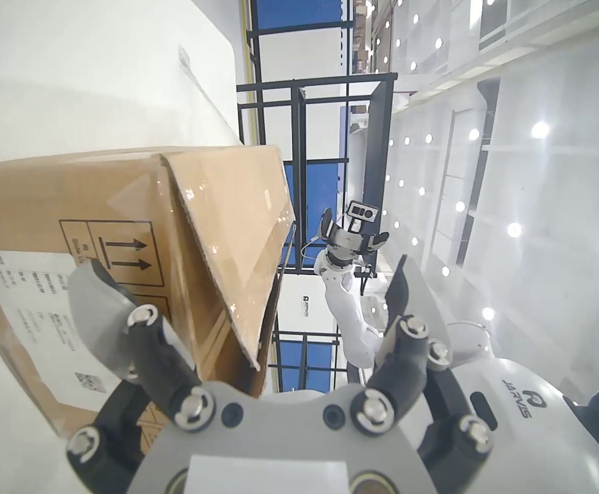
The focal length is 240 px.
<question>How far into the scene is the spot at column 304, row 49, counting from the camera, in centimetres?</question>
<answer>About 255.8 centimetres</answer>
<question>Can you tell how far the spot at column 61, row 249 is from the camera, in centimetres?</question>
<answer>About 10.1 centimetres</answer>
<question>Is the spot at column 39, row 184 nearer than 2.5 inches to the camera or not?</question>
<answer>No</answer>
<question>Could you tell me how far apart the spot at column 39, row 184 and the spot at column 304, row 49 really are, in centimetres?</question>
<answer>About 328.0 centimetres</answer>
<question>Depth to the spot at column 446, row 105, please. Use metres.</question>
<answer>About 5.350 metres</answer>
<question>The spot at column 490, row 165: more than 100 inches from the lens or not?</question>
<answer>Yes</answer>
